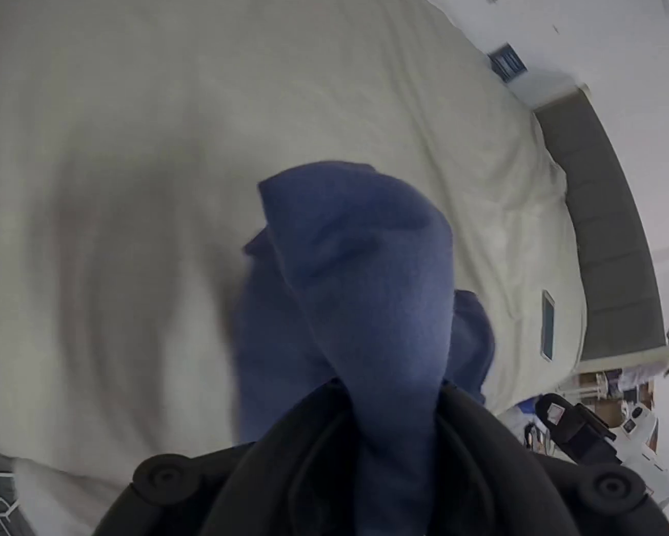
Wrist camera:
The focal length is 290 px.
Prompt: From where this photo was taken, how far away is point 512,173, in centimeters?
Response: about 56.2 centimeters

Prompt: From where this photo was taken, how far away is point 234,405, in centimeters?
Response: about 18.4 centimeters

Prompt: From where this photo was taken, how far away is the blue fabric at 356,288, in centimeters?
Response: about 8.4 centimeters

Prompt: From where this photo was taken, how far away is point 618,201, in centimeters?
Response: about 63.8 centimeters

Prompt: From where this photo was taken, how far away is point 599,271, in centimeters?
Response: about 67.4 centimeters

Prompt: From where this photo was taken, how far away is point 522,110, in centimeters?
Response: about 86.2 centimeters

